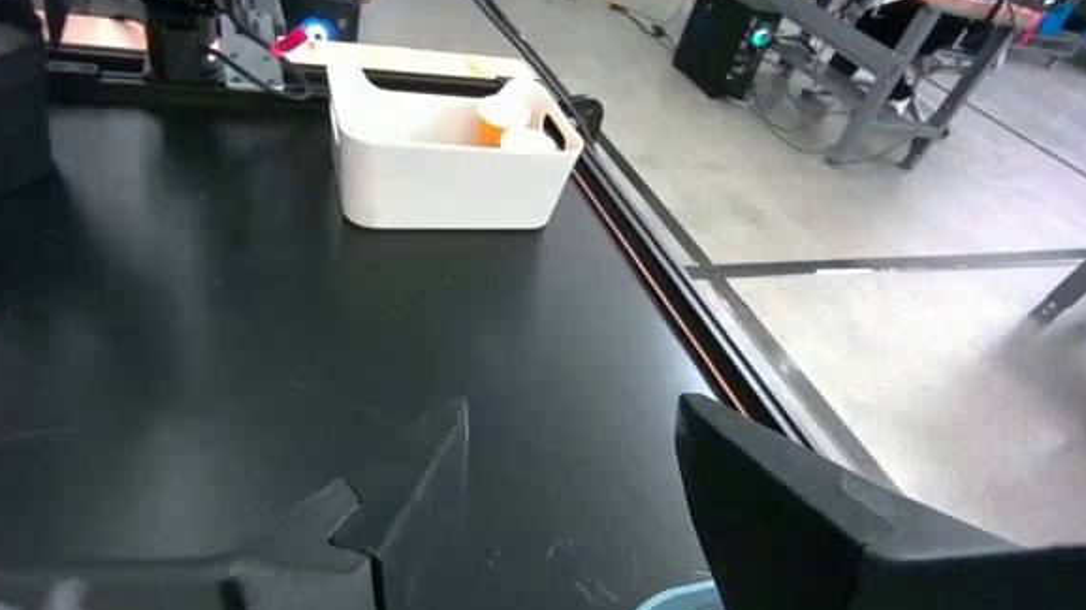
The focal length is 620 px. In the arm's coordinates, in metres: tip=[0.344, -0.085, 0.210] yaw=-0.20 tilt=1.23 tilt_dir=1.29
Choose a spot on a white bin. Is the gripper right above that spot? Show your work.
White bin: at (424, 179)
Spot straight below the gripper: below the image
Error right in the image ≈ -0.056 m
Error up in the image ≈ 0.352 m
Image right, in the arm's axes = (cos(yaw), sin(yaw)) = (cos(-0.20), sin(-0.20)) = (0.980, -0.199)
Image up, in the arm's axes = (-sin(yaw), cos(yaw)) = (0.199, 0.980)
Move = error right × image right + error up × image up = -0.056 × (0.980, -0.199) + 0.352 × (0.199, 0.980) = (0.015, 0.356) m
Goal = tip + move = (0.344, -0.085) + (0.015, 0.356) = (0.359, 0.271) m
Length of the move = √(0.015² + 0.356²) = 0.356 m
Lined up (within 0.02 m)? 0.356 ≥ 0.02, so no
